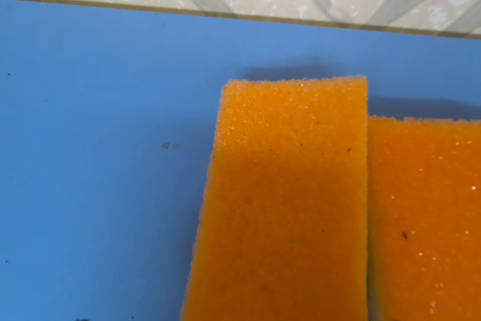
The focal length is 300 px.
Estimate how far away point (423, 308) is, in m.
0.116
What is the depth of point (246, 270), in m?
0.119
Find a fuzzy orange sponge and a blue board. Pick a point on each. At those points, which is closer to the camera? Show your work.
Fuzzy orange sponge: pixel (274, 310), depth ≈ 11.3 cm
Blue board: pixel (18, 124), depth ≈ 17.4 cm
Compare the depths: 11.3 < 17.4
Closer: fuzzy orange sponge
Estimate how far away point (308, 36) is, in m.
0.193
